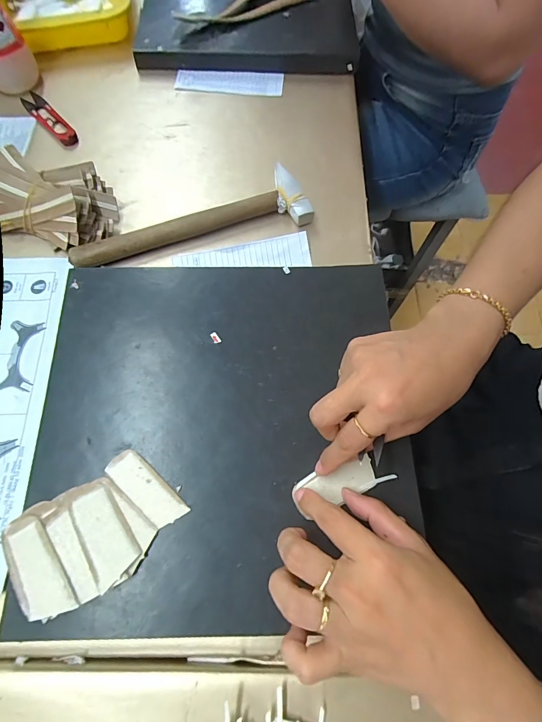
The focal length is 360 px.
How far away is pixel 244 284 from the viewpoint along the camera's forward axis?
1.138ft

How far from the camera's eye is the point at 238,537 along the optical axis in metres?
0.269

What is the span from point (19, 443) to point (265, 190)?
350mm

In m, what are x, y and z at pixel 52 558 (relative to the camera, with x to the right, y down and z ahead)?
(-0.152, 0.137, 0.250)

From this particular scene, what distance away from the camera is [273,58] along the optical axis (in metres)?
0.475

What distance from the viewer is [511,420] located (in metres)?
0.327

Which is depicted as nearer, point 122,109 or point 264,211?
point 264,211

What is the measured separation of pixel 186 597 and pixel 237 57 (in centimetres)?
60.9

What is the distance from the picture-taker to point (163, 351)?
0.321 meters

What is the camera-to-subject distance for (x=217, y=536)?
0.882ft

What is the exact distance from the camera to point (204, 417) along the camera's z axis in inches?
11.87

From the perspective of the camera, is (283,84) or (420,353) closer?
(420,353)

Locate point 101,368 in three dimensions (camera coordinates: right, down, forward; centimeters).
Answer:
(-14.7, 0.6, 31.4)

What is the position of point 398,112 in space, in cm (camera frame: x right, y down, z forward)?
(20.0, -39.0, 56.5)

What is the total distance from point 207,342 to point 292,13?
1.669ft

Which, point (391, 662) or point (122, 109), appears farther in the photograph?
point (122, 109)

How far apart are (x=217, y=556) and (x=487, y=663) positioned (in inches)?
6.77

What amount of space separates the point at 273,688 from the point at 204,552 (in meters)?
0.102

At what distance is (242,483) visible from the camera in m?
0.283

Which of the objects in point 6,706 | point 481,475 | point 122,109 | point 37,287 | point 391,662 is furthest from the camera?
point 122,109

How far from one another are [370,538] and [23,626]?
23.9cm

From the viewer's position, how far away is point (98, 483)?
0.275m

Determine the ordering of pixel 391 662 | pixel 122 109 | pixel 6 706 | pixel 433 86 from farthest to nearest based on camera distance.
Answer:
pixel 433 86 → pixel 122 109 → pixel 6 706 → pixel 391 662
